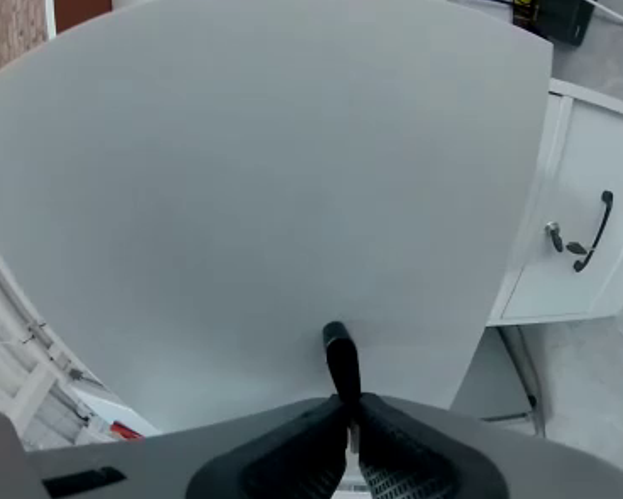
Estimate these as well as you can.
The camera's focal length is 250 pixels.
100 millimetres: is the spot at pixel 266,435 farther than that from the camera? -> no
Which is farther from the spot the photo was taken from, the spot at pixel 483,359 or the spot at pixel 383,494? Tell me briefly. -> My answer is the spot at pixel 483,359.
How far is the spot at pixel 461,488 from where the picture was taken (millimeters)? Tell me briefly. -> Around 37 millimetres.
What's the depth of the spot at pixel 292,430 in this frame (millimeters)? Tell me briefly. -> Approximately 69 millimetres.
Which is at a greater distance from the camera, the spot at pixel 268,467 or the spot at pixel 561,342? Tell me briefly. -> The spot at pixel 561,342 is further.
